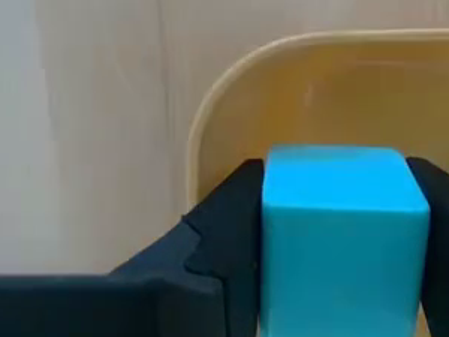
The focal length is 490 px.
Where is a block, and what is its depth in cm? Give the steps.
Position in the image: (346, 211)
Edges: (262, 247), (423, 252)
Apparent span = sqrt((423 - 262)**2 + (252 - 247)**2) = 161 px
Physical span ~ 2.8 cm
Depth = focal length * physical span / apparent span = 490 * 2.8 / 161 = 8.5 cm
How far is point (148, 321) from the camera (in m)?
0.041
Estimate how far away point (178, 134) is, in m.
0.164
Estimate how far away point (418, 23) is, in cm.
14.1
